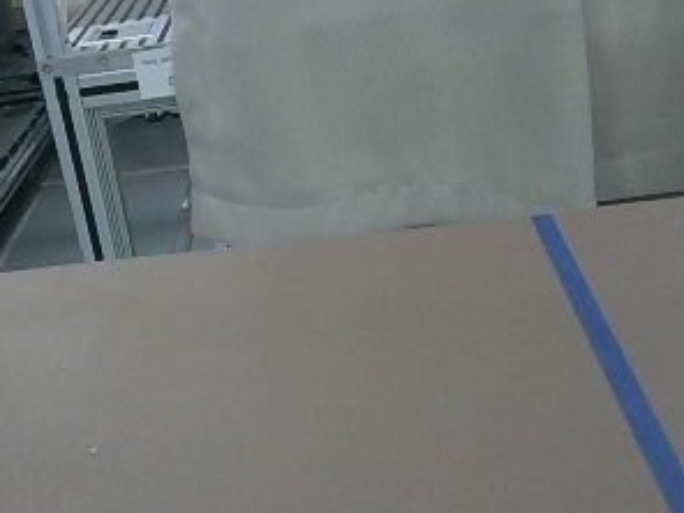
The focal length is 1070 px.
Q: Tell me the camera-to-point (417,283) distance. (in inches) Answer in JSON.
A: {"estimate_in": 19.4}
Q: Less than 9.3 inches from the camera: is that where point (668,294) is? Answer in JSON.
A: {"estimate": false}
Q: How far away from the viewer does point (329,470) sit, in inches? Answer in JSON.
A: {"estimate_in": 14.8}
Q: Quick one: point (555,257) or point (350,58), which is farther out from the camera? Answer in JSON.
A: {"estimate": "point (350,58)"}
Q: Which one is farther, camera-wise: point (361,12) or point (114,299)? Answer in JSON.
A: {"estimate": "point (361,12)"}
